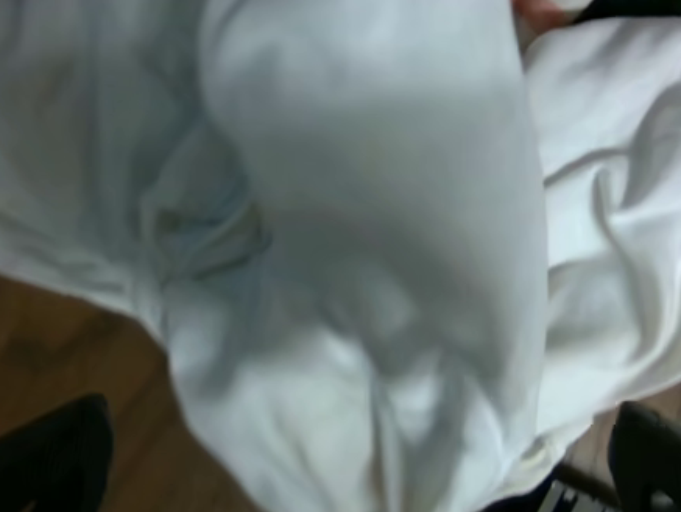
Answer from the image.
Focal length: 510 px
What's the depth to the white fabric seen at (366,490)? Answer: 15.0 centimeters
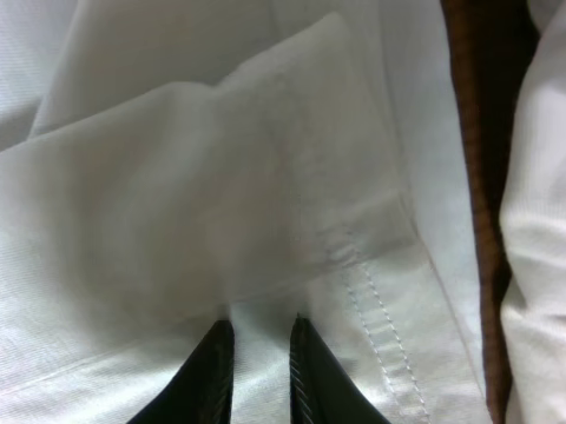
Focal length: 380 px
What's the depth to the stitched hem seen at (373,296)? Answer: 9.5 centimeters
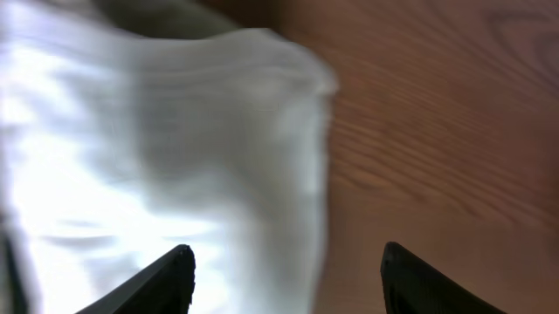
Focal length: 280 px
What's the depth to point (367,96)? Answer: 32.1 centimeters
